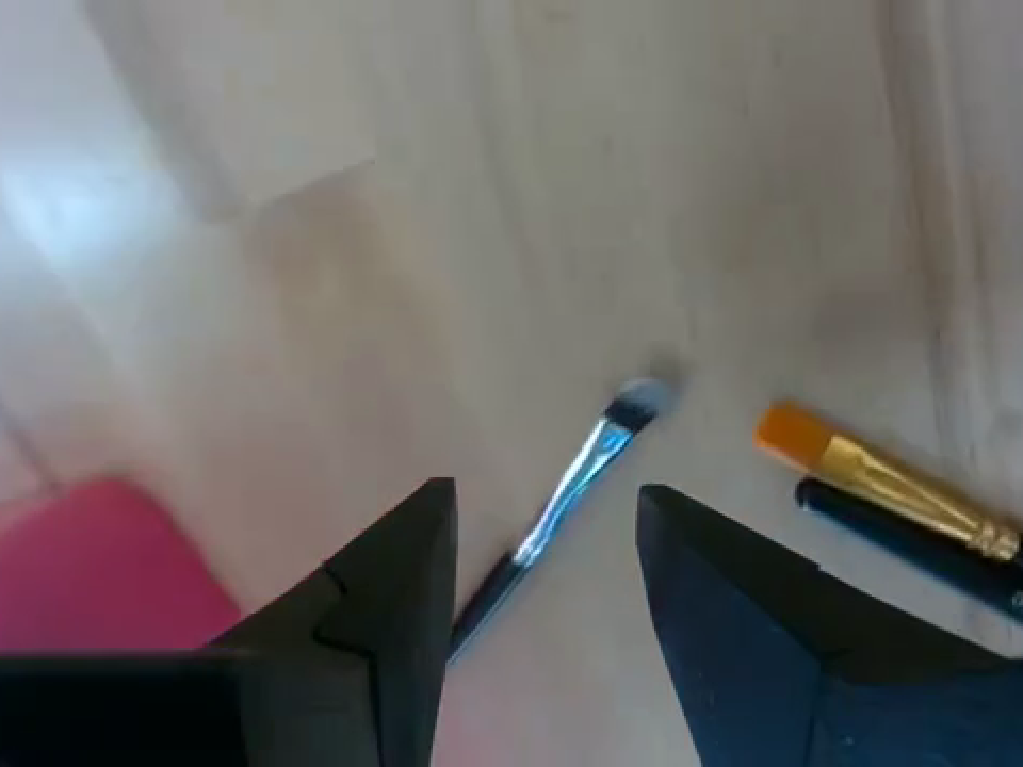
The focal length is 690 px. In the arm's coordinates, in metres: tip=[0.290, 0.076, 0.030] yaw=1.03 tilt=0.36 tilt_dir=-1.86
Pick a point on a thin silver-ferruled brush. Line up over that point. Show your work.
Thin silver-ferruled brush: pixel (572, 488)
Going straight down, the gripper lands at: (584, 438)
Offset right in the picture ~ -0.002 m
Offset up in the picture ~ -0.012 m
Picture right, in the arm's axes = (cos(yaw), sin(yaw)) = (cos(1.03), sin(1.03)) = (0.515, 0.857)
Picture up, in the arm's axes = (-sin(yaw), cos(yaw)) = (-0.857, 0.515)
Move = offset right * picture right + offset up * picture up = -0.002 * (0.515, 0.857) + (-0.012) * (-0.857, 0.515) = (0.009, -0.008) m
Goal = tip + move = (0.290, 0.076) + (0.009, -0.008) = (0.299, 0.068) m
Length of the move = sqrt(0.009**2 + (-0.008)**2) = 0.012 m
Already lined up (within 0.02 m)? 0.012 < 0.02, so yes
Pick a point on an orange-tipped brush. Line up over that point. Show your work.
Orange-tipped brush: pixel (885, 501)
Going straight down, the gripper lands at: (584, 438)
Offset right in the picture ~ 0.052 m
Offset up in the picture ~ -0.004 m
Picture right, in the arm's axes = (cos(yaw), sin(yaw)) = (cos(1.03), sin(1.03)) = (0.515, 0.857)
Picture up, in the arm's axes = (-sin(yaw), cos(yaw)) = (-0.857, 0.515)
Move = offset right * picture right + offset up * picture up = 0.052 * (0.515, 0.857) + (-0.004) * (-0.857, 0.515) = (0.030, 0.043) m
Goal = tip + move = (0.290, 0.076) + (0.030, 0.043) = (0.320, 0.119) m
Length of the move = sqrt(0.030**2 + 0.043**2) = 0.052 m
Already lined up (within 0.02 m)? 0.052 >= 0.02, so no
